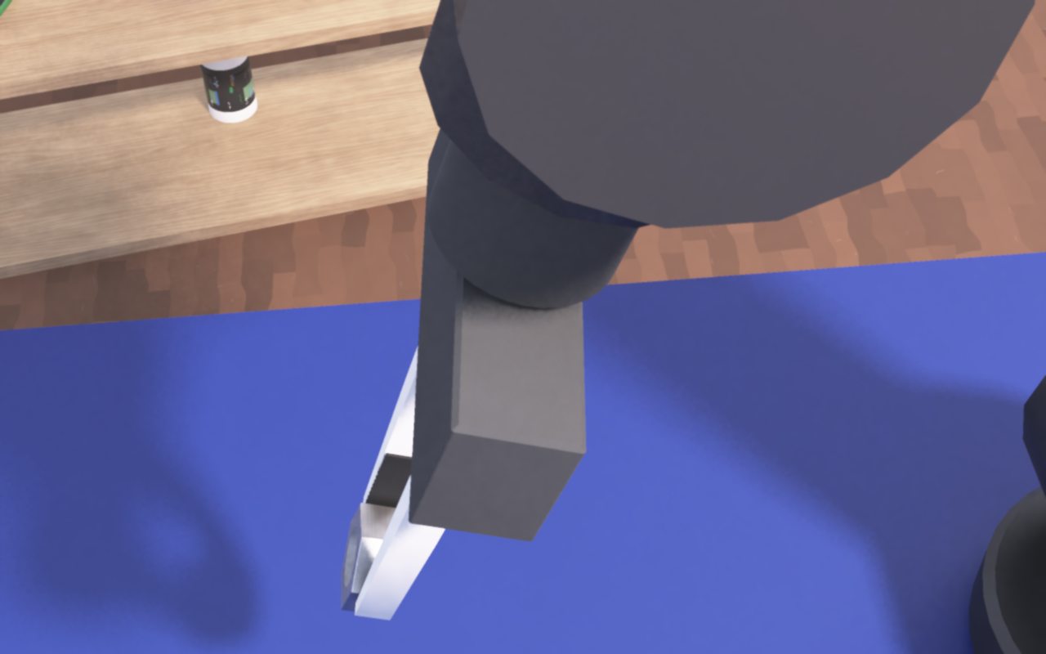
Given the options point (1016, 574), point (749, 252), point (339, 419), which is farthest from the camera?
point (749, 252)

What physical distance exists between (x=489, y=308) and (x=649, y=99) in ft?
0.362

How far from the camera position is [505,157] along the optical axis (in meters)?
0.332

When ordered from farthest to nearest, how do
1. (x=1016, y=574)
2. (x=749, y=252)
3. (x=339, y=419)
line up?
(x=749, y=252) → (x=339, y=419) → (x=1016, y=574)

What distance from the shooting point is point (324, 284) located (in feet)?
5.323

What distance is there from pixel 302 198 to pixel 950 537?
1.118 metres

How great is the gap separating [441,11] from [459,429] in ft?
0.310

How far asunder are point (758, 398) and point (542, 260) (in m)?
0.373

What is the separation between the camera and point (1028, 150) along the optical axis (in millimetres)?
1748

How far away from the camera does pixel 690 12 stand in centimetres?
27.1

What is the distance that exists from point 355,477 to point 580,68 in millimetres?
442

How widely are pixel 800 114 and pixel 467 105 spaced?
3.00 inches

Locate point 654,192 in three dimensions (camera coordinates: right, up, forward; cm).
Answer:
(2.5, 2.6, 30.3)

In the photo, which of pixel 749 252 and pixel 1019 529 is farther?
pixel 749 252

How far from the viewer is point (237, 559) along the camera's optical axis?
0.669 m

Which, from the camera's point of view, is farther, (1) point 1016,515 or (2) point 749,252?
(2) point 749,252

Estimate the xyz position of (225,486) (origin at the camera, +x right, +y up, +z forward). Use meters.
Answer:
(-0.131, -0.071, 0.694)

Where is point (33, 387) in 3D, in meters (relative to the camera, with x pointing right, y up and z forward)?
(-0.228, -0.028, 0.733)

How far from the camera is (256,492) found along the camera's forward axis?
2.271 feet

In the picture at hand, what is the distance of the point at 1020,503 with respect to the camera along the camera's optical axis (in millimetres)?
645

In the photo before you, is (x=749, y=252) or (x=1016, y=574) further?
(x=749, y=252)

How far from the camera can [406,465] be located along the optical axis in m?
0.520

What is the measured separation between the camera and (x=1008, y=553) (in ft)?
2.057
